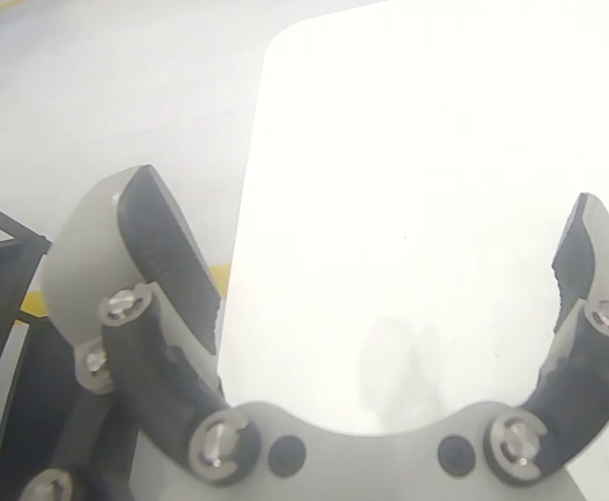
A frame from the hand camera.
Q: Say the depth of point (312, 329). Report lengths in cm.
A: 27.4 centimeters
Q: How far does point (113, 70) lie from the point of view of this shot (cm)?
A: 205.9 centimeters
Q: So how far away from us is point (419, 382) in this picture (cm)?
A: 23.4 centimeters
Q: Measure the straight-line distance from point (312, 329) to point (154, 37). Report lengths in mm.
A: 2301 millimeters
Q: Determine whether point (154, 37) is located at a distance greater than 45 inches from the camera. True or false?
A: true
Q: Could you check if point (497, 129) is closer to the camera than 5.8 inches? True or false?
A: false
